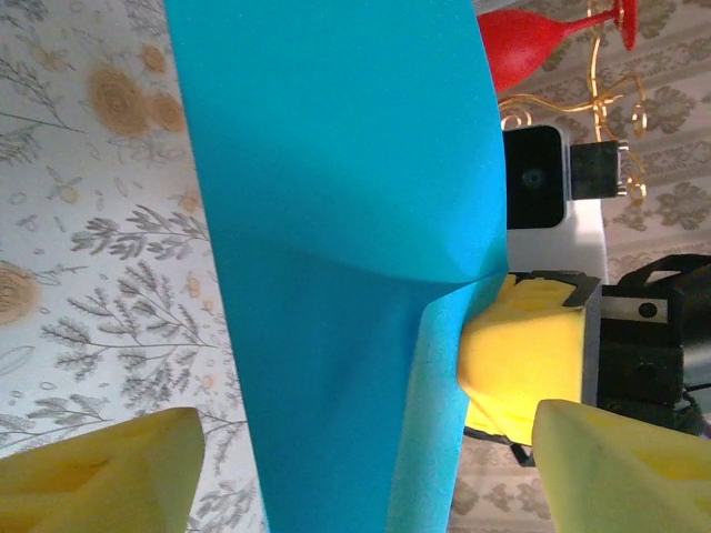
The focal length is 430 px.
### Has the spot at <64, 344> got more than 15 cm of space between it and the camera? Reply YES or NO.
YES

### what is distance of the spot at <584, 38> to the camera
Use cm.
Approximately 65.5 cm

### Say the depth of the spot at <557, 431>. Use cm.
Approximately 7.9 cm

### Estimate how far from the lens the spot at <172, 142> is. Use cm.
Approximately 31.5 cm

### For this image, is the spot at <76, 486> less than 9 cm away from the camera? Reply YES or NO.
YES

